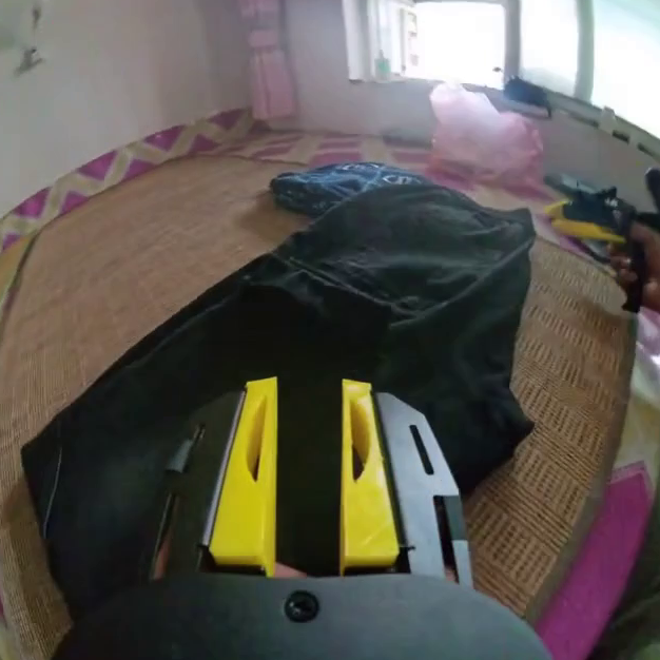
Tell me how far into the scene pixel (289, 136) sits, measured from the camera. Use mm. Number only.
1451
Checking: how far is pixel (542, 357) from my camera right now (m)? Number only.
0.283
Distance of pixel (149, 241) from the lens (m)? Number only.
0.587
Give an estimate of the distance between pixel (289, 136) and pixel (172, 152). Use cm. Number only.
66.0
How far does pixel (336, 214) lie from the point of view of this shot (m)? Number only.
0.490
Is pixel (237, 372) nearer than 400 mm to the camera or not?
Yes
